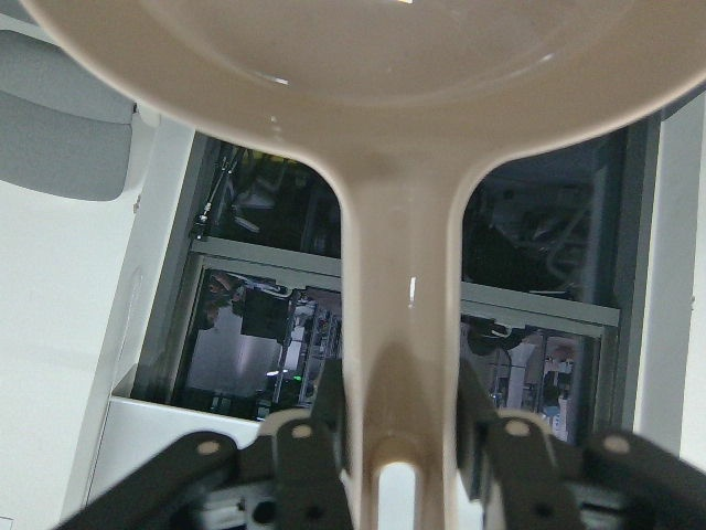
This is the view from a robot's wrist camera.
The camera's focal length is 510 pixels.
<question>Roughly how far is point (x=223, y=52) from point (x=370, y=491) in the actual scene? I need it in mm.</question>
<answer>137 millimetres</answer>
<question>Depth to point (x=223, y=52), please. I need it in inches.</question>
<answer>6.4 inches</answer>
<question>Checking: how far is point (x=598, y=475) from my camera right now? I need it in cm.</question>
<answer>9.8 centimetres</answer>
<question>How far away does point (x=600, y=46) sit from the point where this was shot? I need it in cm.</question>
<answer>15.4 centimetres</answer>
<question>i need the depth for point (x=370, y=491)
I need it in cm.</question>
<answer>13.1 centimetres</answer>
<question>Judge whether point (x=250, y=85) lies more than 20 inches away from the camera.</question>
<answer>no</answer>
